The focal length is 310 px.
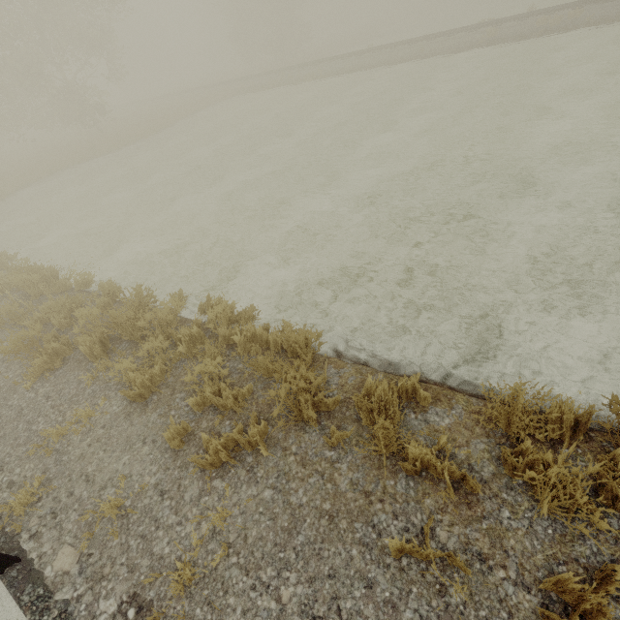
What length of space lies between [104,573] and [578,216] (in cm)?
923

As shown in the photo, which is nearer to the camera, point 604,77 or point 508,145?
point 508,145

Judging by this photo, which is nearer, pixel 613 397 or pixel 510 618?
pixel 510 618

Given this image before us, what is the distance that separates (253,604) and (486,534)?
6.69 feet

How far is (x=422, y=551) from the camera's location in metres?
2.60

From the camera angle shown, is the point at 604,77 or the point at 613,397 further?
the point at 604,77

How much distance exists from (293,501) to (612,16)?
2843cm

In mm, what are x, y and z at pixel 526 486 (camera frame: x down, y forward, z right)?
(1583, 2775, 1938)

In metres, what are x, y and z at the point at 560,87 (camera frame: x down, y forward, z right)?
(-9.20, 12.83, 10.36)

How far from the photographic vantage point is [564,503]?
2393mm

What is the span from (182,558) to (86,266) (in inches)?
376

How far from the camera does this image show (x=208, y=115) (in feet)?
83.0

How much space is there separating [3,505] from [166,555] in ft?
7.30

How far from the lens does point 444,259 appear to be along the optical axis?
6.18 metres

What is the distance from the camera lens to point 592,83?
1234 centimetres

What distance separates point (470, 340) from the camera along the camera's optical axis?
4.61 metres

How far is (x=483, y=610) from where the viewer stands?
2.29 meters

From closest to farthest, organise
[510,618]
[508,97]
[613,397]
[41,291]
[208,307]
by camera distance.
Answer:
1. [510,618]
2. [613,397]
3. [208,307]
4. [41,291]
5. [508,97]

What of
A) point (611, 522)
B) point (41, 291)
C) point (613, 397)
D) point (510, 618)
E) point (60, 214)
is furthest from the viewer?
point (60, 214)

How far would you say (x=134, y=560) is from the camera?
3.02 metres

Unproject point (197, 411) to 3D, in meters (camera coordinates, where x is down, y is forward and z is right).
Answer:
(1.35, 4.12, -1.50)

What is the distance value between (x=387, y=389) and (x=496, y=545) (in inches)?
59.0

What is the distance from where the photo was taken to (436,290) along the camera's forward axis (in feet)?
18.3
